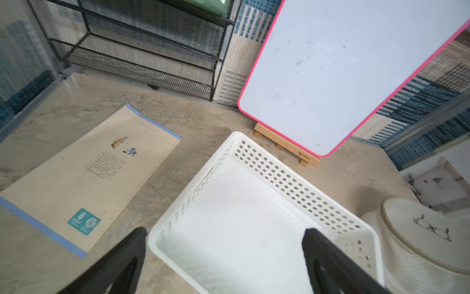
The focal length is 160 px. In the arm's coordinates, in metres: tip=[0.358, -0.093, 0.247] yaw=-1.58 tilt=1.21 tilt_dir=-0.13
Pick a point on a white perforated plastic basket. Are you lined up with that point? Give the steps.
White perforated plastic basket: at (279, 173)
Where the gripper would land if lowered straight down: (184, 275)
Gap right in the image ≈ 0.162 m
Gap up in the image ≈ 0.158 m
Image right, in the arm's axes = (cos(yaw), sin(yaw)) = (cos(-1.58), sin(-1.58)) = (-0.009, -1.000)
Image up, in the arm's axes = (-sin(yaw), cos(yaw)) = (1.000, -0.009)
Move = gap right × image right + gap up × image up = 0.162 × (-0.009, -1.000) + 0.158 × (1.000, -0.009) = (0.157, -0.163) m
Goal = tip + move = (0.358, -0.093) + (0.157, -0.163) = (0.515, -0.256) m
Distance to move = √(0.157² + (-0.163)²) = 0.226 m
Lined up (within 0.02 m)? 0.226 ≥ 0.02, so no
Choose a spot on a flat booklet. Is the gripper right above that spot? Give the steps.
Flat booklet: at (89, 173)
Where the gripper would land if lowered straight down: (184, 275)
Gap right in the image ≈ -0.193 m
Gap up in the image ≈ 0.133 m
Image right, in the arm's axes = (cos(yaw), sin(yaw)) = (cos(-1.58), sin(-1.58)) = (-0.009, -1.000)
Image up, in the arm's axes = (-sin(yaw), cos(yaw)) = (1.000, -0.009)
Move = gap right × image right + gap up × image up = -0.193 × (-0.009, -1.000) + 0.133 × (1.000, -0.009) = (0.135, 0.192) m
Goal = tip + move = (0.358, -0.093) + (0.135, 0.192) = (0.493, 0.099) m
Distance to move = √(0.135² + 0.192²) = 0.235 m
Lined up (within 0.02 m)? 0.235 ≥ 0.02, so no
